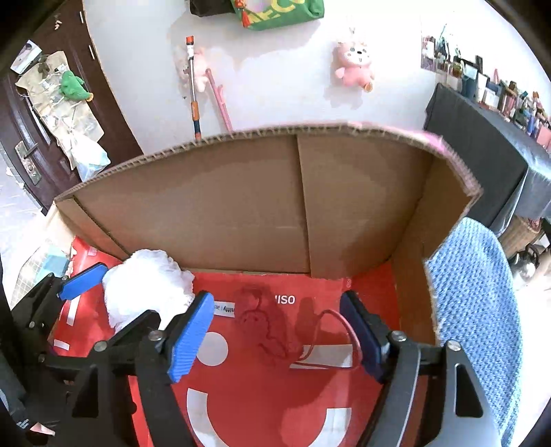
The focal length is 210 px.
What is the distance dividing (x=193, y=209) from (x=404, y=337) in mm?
139

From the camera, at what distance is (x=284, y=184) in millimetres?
109

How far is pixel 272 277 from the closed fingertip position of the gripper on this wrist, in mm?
69

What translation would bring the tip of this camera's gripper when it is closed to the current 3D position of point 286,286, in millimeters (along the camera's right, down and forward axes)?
(8, 8, 62)

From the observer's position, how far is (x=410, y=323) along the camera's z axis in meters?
0.108

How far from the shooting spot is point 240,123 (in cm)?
100.5

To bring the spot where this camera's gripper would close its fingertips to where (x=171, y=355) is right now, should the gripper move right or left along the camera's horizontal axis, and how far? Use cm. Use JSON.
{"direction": "left", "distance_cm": 4.0}

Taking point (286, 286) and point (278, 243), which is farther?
point (286, 286)

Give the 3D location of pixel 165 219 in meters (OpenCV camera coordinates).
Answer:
(-0.084, -0.015, 0.144)

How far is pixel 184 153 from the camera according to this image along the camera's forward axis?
9.6 cm

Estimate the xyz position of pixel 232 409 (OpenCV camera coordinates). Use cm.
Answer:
(-3.7, 14.4, 13.3)

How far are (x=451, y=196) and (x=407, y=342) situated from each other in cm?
6.5

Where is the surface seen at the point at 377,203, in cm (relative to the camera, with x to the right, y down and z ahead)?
(5.8, -2.1, 11.0)

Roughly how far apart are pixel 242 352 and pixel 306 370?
0.058 metres

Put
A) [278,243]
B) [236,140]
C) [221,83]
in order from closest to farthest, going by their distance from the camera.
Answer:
[236,140], [278,243], [221,83]

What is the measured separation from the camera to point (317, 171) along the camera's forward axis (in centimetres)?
9.9

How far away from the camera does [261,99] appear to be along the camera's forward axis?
2.894 ft

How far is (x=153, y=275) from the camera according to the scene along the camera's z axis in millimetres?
153

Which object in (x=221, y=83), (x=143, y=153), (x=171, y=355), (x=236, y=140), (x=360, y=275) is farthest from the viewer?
(x=143, y=153)

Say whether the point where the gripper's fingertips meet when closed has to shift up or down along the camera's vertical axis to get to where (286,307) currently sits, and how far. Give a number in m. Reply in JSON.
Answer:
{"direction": "down", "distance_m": 0.025}

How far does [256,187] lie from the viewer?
0.113 metres

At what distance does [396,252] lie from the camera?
0.466 ft

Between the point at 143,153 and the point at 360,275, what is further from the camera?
the point at 143,153

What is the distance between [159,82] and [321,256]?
1.288 metres

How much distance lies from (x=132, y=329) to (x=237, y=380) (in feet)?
0.333

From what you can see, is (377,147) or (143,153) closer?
(377,147)

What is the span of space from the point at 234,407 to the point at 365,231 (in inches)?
6.91
